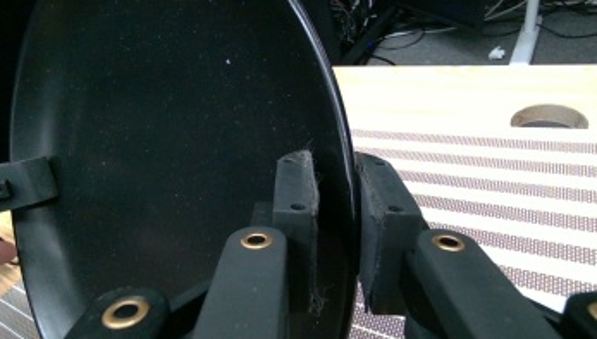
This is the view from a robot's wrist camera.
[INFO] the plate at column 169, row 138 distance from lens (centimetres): 17.2
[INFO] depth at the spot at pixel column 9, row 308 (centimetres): 30.0
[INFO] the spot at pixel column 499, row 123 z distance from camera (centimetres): 29.6
